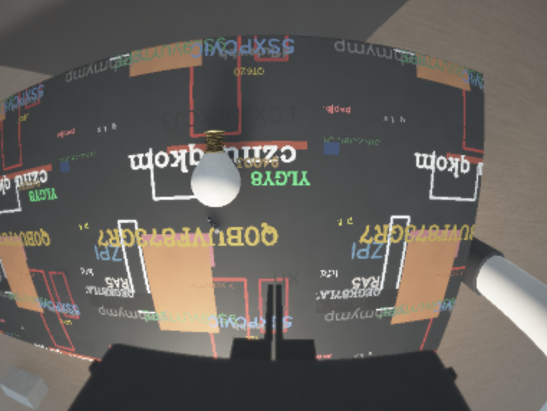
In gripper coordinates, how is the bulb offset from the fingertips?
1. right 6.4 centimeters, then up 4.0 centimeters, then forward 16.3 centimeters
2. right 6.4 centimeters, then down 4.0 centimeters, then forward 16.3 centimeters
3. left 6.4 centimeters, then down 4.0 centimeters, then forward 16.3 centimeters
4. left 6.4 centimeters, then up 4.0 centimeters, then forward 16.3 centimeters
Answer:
4. left 6.4 centimeters, then up 4.0 centimeters, then forward 16.3 centimeters
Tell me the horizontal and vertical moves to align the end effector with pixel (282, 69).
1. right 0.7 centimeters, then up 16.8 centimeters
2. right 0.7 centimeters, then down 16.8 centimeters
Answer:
1. right 0.7 centimeters, then up 16.8 centimeters
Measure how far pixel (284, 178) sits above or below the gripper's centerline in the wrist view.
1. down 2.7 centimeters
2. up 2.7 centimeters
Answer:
2. up 2.7 centimeters
